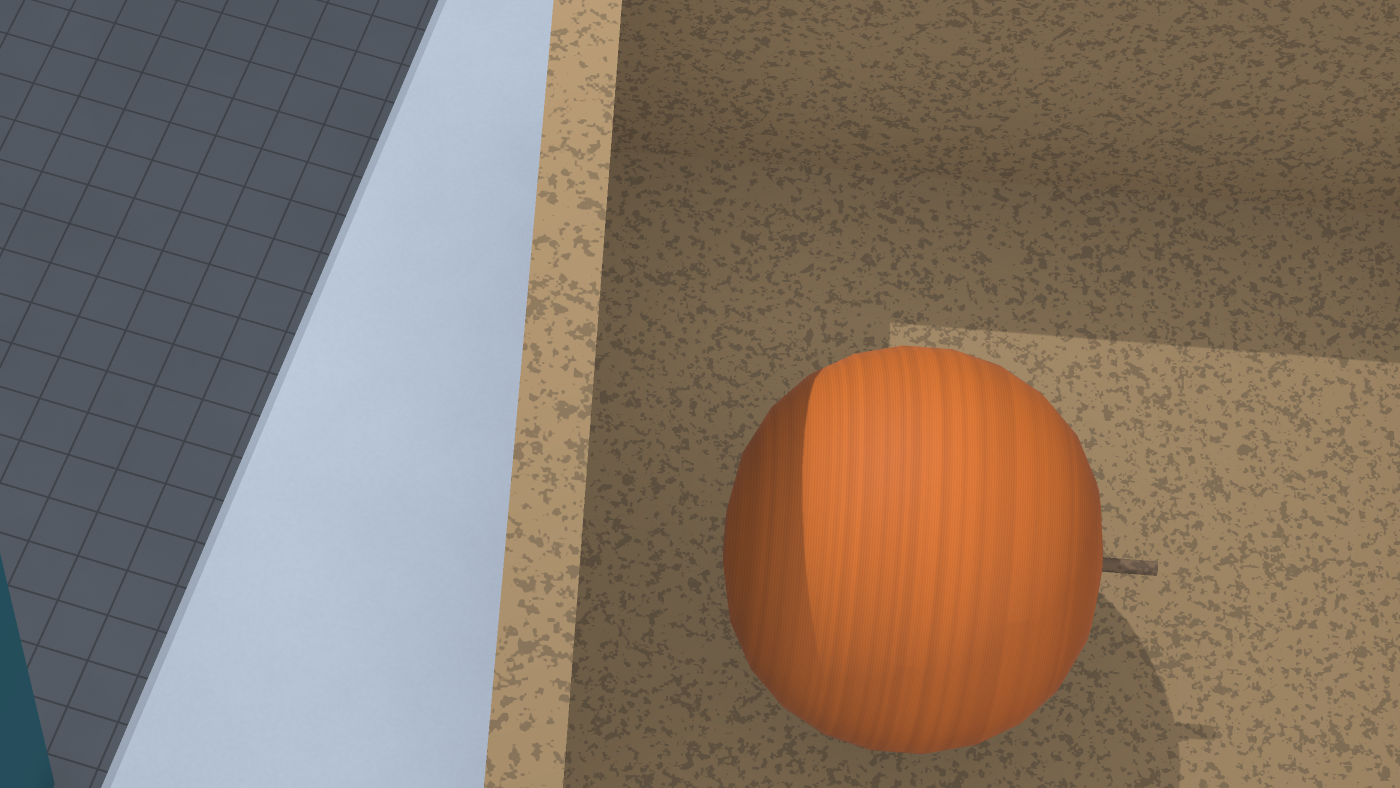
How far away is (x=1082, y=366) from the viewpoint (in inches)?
24.34

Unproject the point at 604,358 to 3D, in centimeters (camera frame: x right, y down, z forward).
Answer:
(-1.8, -0.7, 61.1)

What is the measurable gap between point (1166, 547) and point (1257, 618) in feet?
0.069

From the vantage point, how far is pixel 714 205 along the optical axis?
2.070 feet

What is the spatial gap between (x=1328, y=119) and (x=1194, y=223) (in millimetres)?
36

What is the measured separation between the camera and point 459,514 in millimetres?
595

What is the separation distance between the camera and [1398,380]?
0.622m

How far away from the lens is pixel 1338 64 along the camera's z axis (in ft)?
1.972

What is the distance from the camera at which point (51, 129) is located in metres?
1.597

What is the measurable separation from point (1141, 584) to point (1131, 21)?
10.3 cm

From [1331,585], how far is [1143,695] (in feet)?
0.143

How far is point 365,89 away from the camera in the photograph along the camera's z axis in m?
1.623

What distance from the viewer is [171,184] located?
5.203ft

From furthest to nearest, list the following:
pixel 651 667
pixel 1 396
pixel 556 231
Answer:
1. pixel 1 396
2. pixel 651 667
3. pixel 556 231

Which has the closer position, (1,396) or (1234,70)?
(1234,70)

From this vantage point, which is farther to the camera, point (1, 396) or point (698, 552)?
point (1, 396)

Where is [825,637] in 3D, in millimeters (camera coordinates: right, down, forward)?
(20, 39, 528)

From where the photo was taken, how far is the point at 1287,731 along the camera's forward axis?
582mm

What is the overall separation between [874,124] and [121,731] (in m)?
0.885

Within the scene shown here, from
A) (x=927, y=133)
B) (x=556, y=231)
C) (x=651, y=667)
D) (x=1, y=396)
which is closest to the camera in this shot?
(x=556, y=231)

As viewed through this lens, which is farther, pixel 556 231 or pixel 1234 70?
pixel 1234 70

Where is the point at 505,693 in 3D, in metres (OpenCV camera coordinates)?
(-0.023, 0.036, 0.391)

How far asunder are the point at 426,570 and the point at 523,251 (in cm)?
7.1
